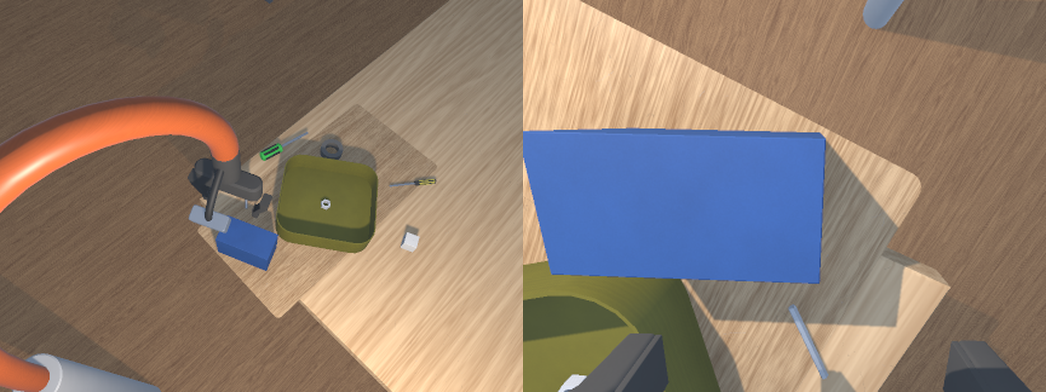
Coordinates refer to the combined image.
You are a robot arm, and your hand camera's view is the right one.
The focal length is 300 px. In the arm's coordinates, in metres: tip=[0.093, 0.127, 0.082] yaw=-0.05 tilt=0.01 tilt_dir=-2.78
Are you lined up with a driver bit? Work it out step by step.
Driver bit: at (808, 342)
Going straight down, the gripper lands at: (808, 244)
Gap right in the picture ≈ 0.001 m
Gap up in the picture ≈ -0.073 m
Picture right, in the arm's axes = (cos(yaw), sin(yaw)) = (cos(-0.05), sin(-0.05)) = (0.999, -0.050)
Picture up, in the arm's axes = (-sin(yaw), cos(yaw)) = (0.050, 0.999)
Move = gap right · picture right + gap up · picture up = 0.001 · (0.999, -0.050) + (-0.073) · (0.050, 0.999) = (-0.003, -0.073) m
Target = tip + move = (0.093, 0.127) + (-0.003, -0.073) = (0.090, 0.054) m
Length of the move = √((-0.003)² + (-0.073)²) = 0.073 m
Lined up (within 0.02 m)? 0.073 ≥ 0.02, so no
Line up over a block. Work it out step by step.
Block: at (678, 202)
Going straight down, the gripper lands at: (808, 244)
Gap right in the picture ≈ -0.049 m
Gap up in the picture ≈ 0.048 m
Picture right, in the arm's axes = (cos(yaw), sin(yaw)) = (cos(-0.05), sin(-0.05)) = (0.999, -0.050)
Picture up, in the arm's axes = (-sin(yaw), cos(yaw)) = (0.050, 0.999)
Move = gap right · picture right + gap up · picture up = -0.049 · (0.999, -0.050) + 0.048 · (0.050, 0.999) = (-0.047, 0.050) m
Target = tip + move = (0.093, 0.127) + (-0.047, 0.050) = (0.046, 0.177) m
Length of the move = √((-0.047)² + 0.050²) = 0.069 m
Lined up before moving (within 0.02 m)? 0.069 ≥ 0.02, so no
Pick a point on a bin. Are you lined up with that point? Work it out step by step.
Bin: at (580, 339)
Going straight down, the gripper lands at: (808, 244)
Gap right in the picture ≈ -0.168 m
Gap up in the picture ≈ -0.078 m
Picture right, in the arm's axes = (cos(yaw), sin(yaw)) = (cos(-0.05), sin(-0.05)) = (0.999, -0.050)
Picture up, in the arm's axes = (-sin(yaw), cos(yaw)) = (0.050, 0.999)
Move = gap right · picture right + gap up · picture up = -0.168 · (0.999, -0.050) + (-0.078) · (0.050, 0.999) = (-0.172, -0.070) m
Target = tip + move = (0.093, 0.127) + (-0.172, -0.070) = (-0.079, 0.057) m
Length of the move = √((-0.172)² + (-0.070)²) = 0.186 m
Lined up (within 0.02 m)? 0.186 ≥ 0.02, so no
